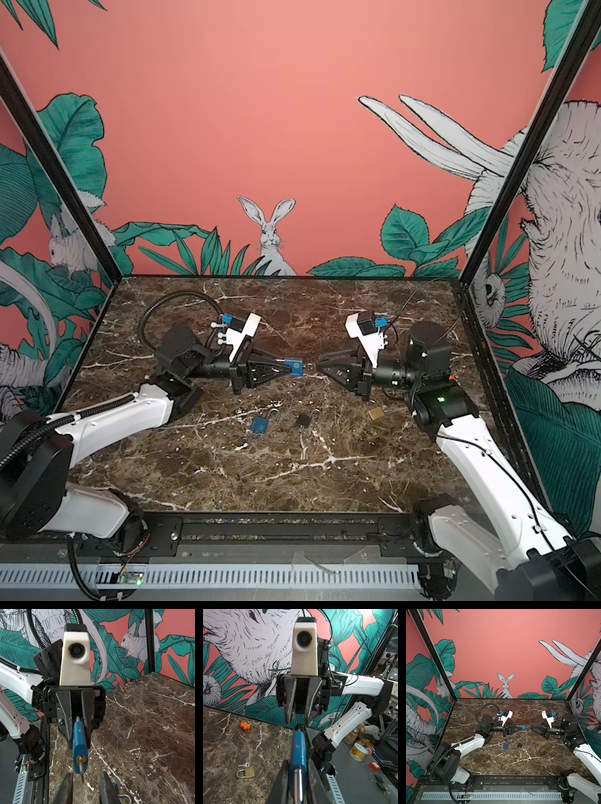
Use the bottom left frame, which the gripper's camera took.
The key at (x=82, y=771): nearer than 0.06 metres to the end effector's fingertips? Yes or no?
Yes.
